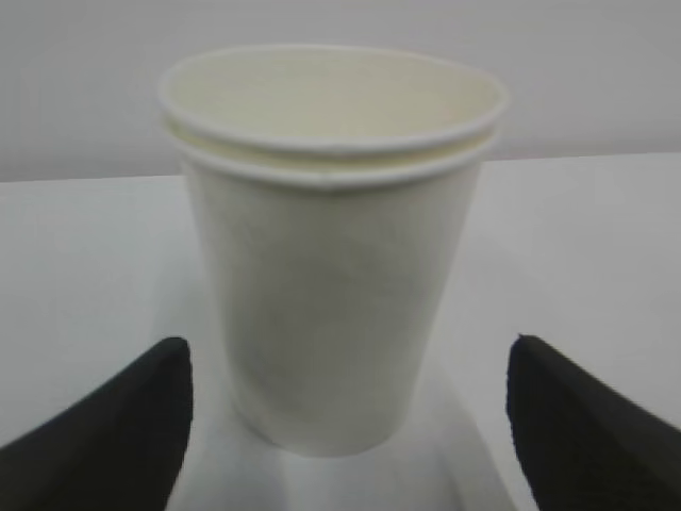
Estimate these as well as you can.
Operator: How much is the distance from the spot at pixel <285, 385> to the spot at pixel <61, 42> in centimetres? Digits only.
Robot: 21.4
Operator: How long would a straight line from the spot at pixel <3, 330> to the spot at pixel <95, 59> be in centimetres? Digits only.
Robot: 14.5
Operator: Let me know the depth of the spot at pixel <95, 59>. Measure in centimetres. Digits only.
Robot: 25.5
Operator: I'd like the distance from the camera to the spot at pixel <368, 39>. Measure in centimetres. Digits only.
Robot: 27.5
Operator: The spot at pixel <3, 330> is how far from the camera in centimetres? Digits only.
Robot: 16.9
